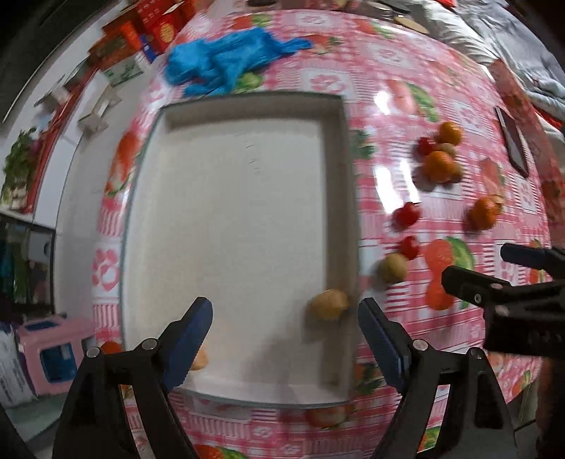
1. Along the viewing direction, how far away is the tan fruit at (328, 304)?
Around 16.1 centimeters.
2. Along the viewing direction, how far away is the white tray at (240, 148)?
Around 20.9 centimeters.
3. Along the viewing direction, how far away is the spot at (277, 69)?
Around 23.6 centimeters.
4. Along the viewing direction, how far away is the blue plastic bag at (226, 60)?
Around 20.5 centimeters.
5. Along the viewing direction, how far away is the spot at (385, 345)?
Around 7.2 centimeters.
